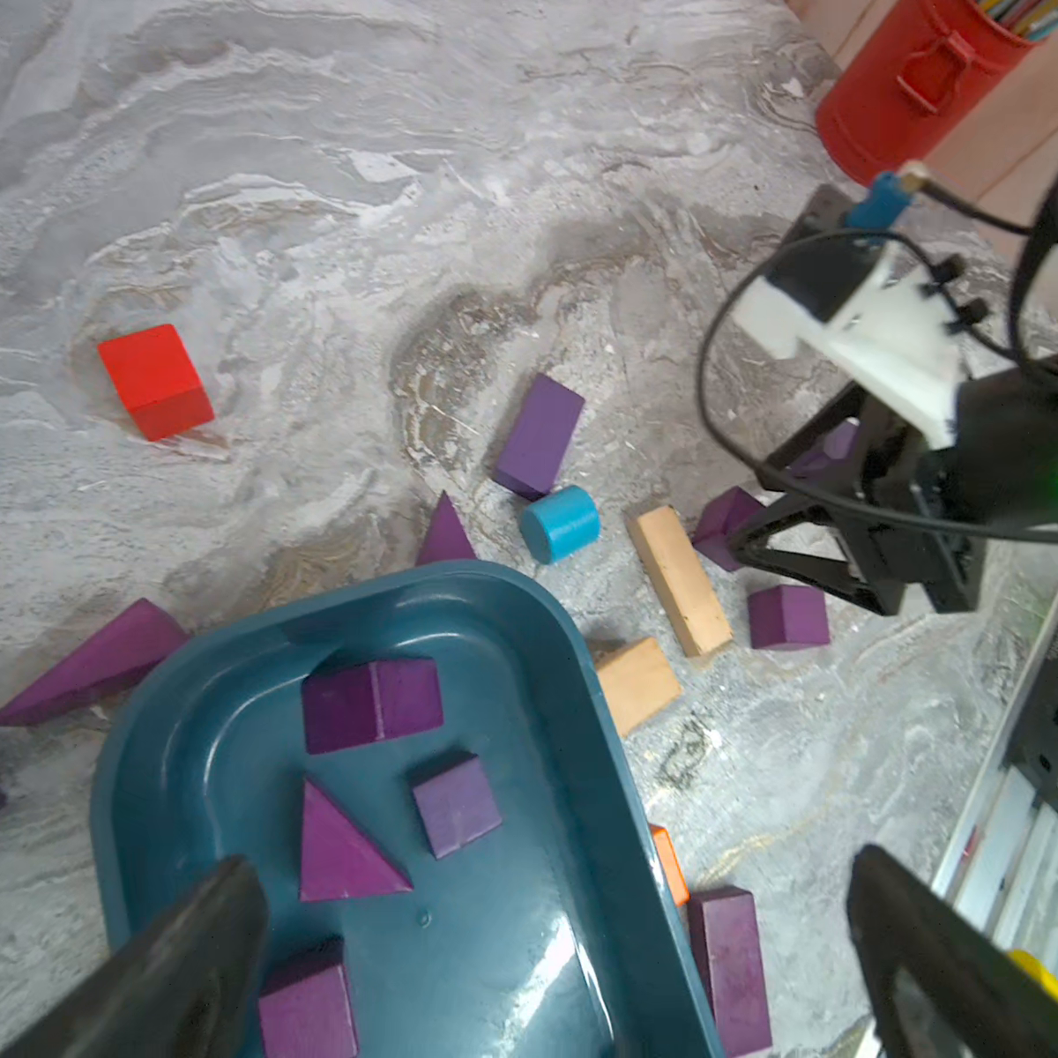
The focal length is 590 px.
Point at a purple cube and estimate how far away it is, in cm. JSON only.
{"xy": [455, 799], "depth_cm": 24.4}
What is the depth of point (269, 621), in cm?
20.0
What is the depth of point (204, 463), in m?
0.263
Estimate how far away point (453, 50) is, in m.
0.368
